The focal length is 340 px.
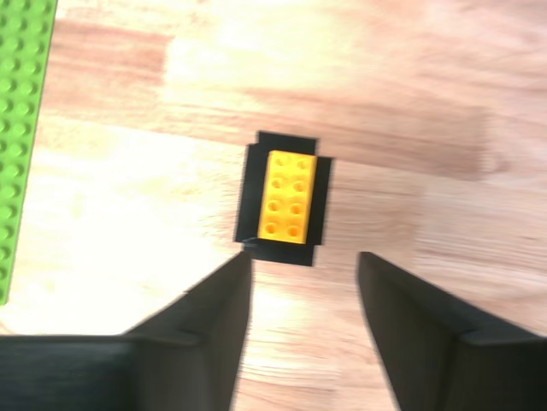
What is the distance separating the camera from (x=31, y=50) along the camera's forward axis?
0.27m

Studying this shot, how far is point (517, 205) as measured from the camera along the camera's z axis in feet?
0.91

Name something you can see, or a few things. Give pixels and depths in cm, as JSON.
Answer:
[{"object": "yellow brick", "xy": [288, 195], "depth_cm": 25.1}]

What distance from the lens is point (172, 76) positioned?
272 millimetres

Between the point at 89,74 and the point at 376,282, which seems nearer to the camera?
the point at 376,282

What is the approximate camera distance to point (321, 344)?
270mm

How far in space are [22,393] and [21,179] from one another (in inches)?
11.51

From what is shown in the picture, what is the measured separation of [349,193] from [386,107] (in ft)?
0.25

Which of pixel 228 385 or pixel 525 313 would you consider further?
pixel 525 313

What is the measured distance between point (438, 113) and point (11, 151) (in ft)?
1.14

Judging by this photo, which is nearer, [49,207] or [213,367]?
[213,367]

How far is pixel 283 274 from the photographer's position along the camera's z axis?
0.886 feet

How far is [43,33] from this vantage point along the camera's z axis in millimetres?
269

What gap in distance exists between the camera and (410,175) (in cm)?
27.5

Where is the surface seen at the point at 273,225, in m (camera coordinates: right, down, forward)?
(-0.004, 0.015, 0.247)

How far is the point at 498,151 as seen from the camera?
0.28m

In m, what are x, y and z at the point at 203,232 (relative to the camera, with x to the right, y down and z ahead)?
(-0.060, 0.021, 0.269)

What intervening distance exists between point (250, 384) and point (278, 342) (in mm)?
40
